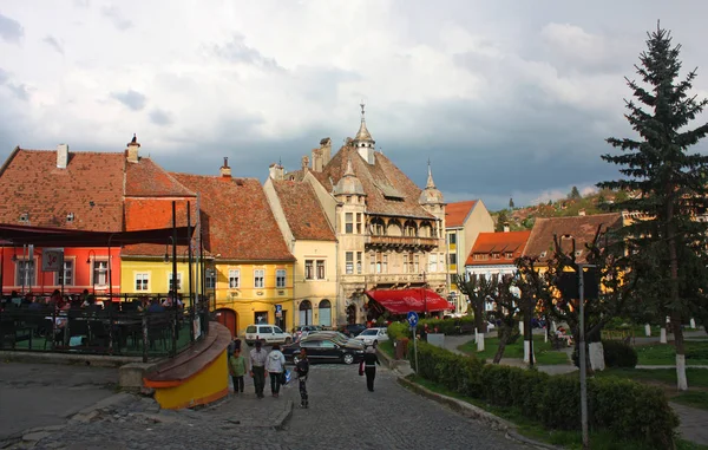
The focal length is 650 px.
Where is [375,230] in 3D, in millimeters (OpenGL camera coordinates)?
(2036, -550, -60781)

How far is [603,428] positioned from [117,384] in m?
9.83

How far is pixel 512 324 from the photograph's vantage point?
87.9 ft

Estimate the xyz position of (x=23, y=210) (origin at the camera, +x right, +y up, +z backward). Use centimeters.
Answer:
(-2130, 91, -4194)

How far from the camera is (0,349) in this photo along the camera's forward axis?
16344 mm

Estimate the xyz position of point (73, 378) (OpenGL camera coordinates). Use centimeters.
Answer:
(-596, -326, -1386)

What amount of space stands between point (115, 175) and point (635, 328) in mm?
40176

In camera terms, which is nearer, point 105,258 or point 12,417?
point 12,417

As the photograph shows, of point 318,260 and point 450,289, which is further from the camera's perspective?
point 450,289

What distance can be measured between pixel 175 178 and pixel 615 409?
43.8 m

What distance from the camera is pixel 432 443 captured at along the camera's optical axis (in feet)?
44.5

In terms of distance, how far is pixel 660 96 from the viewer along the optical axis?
75.2 feet

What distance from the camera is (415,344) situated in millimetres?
25766

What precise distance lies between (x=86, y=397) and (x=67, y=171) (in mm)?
37338

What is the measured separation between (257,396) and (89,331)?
522cm

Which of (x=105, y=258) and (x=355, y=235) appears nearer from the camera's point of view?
(x=105, y=258)

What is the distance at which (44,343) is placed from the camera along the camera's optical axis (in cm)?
1614

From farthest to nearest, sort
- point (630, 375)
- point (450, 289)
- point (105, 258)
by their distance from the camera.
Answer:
point (450, 289), point (105, 258), point (630, 375)

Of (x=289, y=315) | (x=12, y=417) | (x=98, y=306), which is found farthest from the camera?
(x=289, y=315)

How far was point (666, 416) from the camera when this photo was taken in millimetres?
11609

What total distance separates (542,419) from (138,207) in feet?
119

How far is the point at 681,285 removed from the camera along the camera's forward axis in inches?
875

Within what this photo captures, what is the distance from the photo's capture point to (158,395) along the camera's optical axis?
42.9ft
